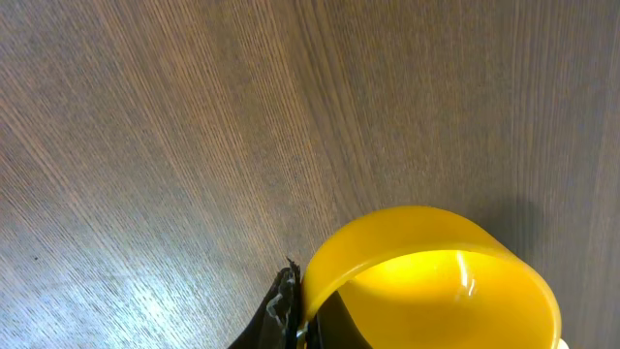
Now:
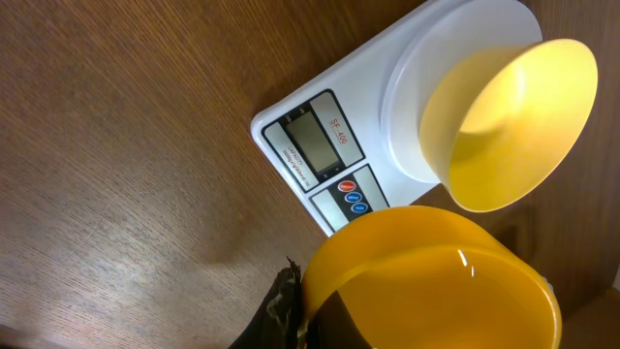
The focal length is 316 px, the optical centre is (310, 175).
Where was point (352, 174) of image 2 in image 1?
out of view
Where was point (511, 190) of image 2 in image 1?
out of view
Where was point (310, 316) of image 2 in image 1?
on the gripper
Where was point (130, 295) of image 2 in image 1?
out of view
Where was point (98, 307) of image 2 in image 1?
out of view
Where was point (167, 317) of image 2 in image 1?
out of view
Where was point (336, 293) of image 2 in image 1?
on the gripper
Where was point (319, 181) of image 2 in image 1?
out of view
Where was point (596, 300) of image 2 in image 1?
out of view
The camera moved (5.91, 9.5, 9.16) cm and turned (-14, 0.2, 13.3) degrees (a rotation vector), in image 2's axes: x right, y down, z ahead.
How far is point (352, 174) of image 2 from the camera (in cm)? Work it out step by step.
Match in image 1: out of view, so can't triangulate
Estimated depth: about 25.4 cm
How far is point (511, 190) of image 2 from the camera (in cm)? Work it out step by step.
Match in image 1: out of view, so can't triangulate
Estimated depth: about 24.3 cm
